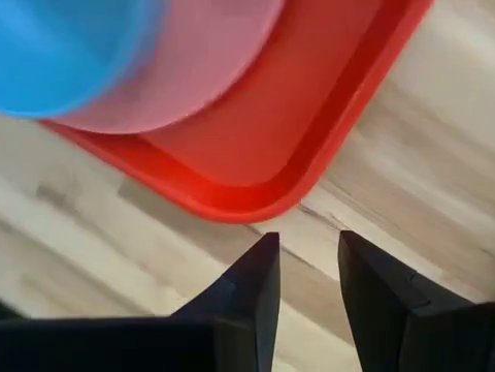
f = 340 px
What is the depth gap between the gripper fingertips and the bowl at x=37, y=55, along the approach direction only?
Roughly 0.140 meters
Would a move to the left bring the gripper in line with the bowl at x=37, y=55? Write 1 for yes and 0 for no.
1
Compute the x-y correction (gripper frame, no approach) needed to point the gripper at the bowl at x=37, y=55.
Left: 0.169 meters, then up: 0.061 meters
